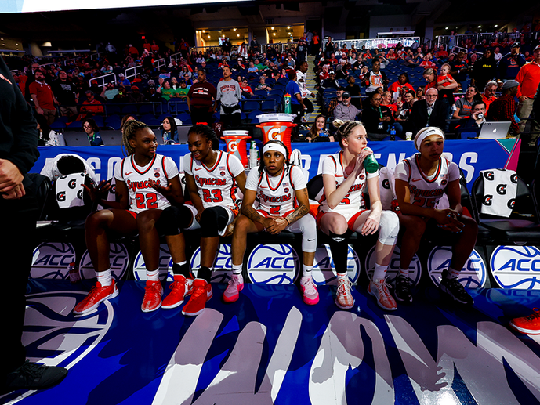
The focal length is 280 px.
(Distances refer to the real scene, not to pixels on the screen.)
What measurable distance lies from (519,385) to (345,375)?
3.30ft

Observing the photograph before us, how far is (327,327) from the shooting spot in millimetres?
2120

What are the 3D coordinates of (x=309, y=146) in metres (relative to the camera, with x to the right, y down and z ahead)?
(0.59, -0.83, 4.04)

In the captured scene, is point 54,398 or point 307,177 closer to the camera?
point 54,398

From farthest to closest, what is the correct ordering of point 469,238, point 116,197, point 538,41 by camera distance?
1. point 538,41
2. point 116,197
3. point 469,238

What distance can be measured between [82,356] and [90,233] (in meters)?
1.01

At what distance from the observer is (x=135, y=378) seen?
5.78 ft

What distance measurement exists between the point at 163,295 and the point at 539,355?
2.94 metres

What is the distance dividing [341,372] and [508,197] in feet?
8.93

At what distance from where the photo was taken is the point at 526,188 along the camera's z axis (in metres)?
2.91

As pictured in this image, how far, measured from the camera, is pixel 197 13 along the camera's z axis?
21051 mm

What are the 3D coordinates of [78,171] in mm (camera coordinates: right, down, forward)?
(-2416, -391, 3684)

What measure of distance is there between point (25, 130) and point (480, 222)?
3.80 metres

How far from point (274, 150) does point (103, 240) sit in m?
1.73

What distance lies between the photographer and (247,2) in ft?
35.8

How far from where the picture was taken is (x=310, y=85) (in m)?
13.1

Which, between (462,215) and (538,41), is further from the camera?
(538,41)

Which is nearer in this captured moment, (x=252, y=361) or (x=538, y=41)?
(x=252, y=361)

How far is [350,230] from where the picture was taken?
2.53m

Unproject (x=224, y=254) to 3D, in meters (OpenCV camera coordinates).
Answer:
(-0.47, 0.55, 2.95)

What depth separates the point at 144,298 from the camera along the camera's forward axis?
2513 millimetres

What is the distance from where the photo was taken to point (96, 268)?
8.59 ft

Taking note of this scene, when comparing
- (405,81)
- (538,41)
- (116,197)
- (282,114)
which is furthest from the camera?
(538,41)
